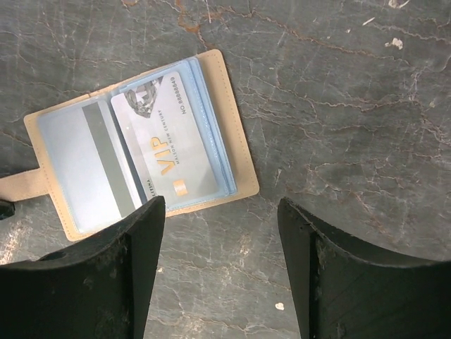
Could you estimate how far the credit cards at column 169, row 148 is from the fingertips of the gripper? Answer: Roughly 73 millimetres.
